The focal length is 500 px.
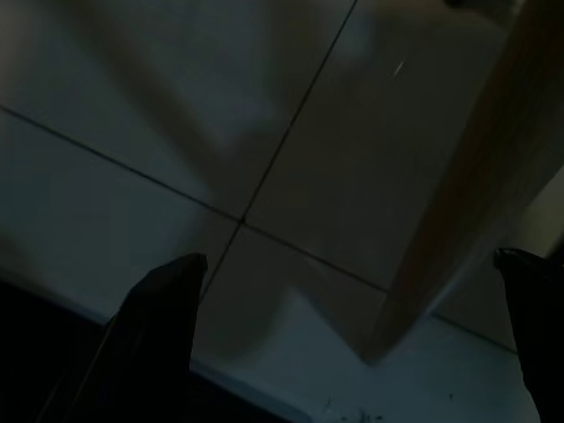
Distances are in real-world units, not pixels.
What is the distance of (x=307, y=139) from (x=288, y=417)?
390 millimetres

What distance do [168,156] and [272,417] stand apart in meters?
0.383

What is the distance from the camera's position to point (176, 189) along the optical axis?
2.370 ft

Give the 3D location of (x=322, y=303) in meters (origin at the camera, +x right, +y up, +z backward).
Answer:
(0.055, -0.124, -0.684)

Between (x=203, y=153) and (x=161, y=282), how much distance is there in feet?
2.179

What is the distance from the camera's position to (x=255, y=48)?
810 millimetres

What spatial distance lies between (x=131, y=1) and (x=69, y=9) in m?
0.100

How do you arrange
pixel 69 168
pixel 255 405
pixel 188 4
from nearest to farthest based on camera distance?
pixel 255 405 < pixel 69 168 < pixel 188 4

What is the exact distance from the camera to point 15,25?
80.9 centimetres

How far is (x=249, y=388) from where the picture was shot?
64.7 centimetres

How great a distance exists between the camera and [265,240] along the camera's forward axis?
0.707 meters

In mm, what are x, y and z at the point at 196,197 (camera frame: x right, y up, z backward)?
(-122, 21, -720)

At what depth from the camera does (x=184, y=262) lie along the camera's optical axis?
4.20 inches

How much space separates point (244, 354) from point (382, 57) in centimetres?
51.7

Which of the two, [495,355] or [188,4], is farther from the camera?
[188,4]

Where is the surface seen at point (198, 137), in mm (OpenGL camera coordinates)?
(-125, 111, -753)

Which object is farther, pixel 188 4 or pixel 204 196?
pixel 188 4

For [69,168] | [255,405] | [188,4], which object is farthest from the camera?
[188,4]

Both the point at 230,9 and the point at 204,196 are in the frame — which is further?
the point at 230,9

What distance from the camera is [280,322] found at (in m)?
0.673

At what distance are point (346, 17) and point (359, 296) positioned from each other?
1.547 feet

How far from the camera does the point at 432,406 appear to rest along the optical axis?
2.143ft

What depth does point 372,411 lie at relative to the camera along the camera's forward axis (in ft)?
2.123
